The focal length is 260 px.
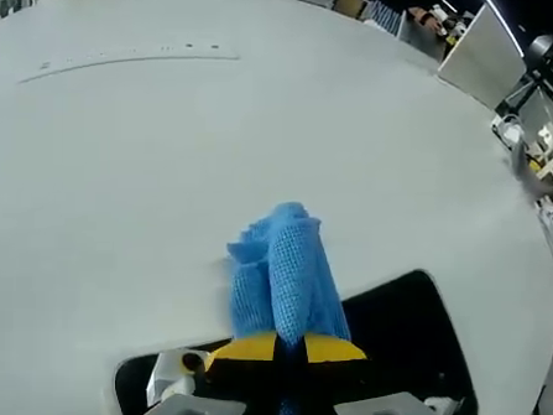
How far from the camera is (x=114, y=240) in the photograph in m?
0.13

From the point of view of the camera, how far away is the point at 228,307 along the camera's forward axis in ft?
0.43

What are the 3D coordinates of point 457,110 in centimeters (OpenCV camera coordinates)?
(48.4, -27.4, 55.4)

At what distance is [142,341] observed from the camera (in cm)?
10.7

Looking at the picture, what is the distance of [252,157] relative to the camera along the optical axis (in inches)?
7.92

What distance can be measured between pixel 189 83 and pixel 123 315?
223 millimetres

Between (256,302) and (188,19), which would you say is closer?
(256,302)

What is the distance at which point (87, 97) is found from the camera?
0.19 m

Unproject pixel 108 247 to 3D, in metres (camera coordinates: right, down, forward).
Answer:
(-0.098, 0.021, 0.128)

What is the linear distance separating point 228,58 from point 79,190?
9.68 inches

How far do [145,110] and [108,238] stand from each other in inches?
4.87

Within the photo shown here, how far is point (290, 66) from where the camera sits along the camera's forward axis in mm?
332

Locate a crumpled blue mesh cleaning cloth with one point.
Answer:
(283, 271)

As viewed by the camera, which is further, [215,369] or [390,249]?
[390,249]

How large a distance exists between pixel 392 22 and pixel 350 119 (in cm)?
109.6

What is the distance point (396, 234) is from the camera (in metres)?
0.20

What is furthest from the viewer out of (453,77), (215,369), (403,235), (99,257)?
(453,77)

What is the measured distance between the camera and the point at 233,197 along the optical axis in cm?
17.4

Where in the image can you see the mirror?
(410, 338)
